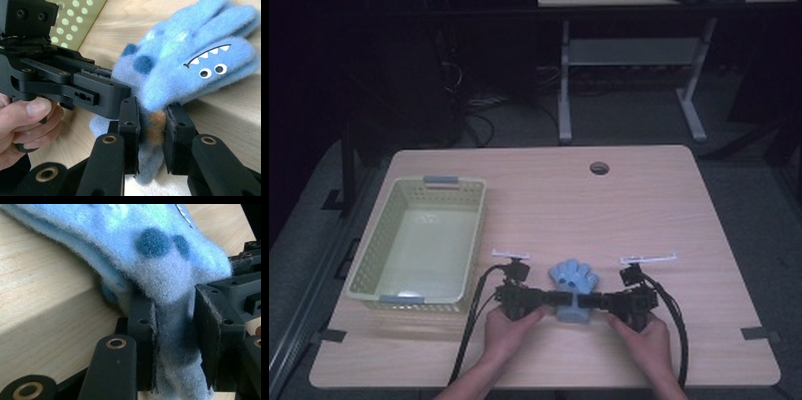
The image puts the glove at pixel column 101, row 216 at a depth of 8 centimetres.
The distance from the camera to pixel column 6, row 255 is 9 centimetres.
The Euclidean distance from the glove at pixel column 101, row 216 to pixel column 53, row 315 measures 4 centimetres.
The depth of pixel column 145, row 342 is 7 centimetres.
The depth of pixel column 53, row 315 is 9 centimetres.
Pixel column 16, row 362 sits 8 centimetres from the camera.
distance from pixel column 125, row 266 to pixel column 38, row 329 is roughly 4 centimetres
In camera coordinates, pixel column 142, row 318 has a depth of 8 centimetres.
